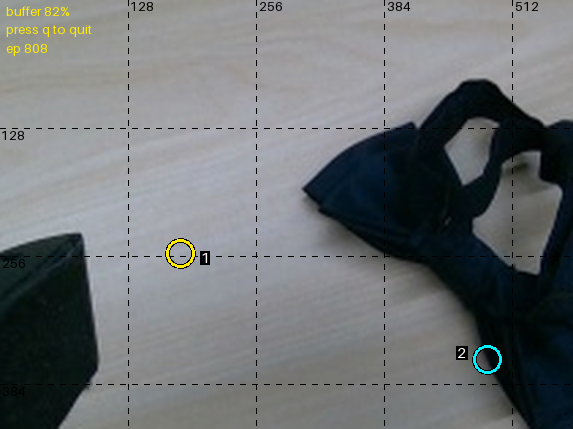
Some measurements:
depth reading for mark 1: 202 mm
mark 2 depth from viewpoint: 185 mm
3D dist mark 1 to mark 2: 108 mm
